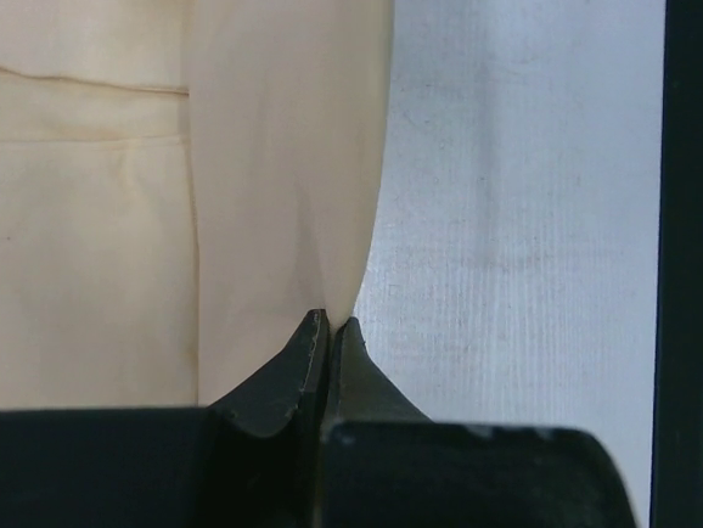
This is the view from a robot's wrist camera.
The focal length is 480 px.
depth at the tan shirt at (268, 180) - 179 mm.
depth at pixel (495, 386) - 249 mm.
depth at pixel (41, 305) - 183 mm.
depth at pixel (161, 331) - 194 mm.
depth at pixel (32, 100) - 180 mm.
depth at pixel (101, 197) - 189 mm.
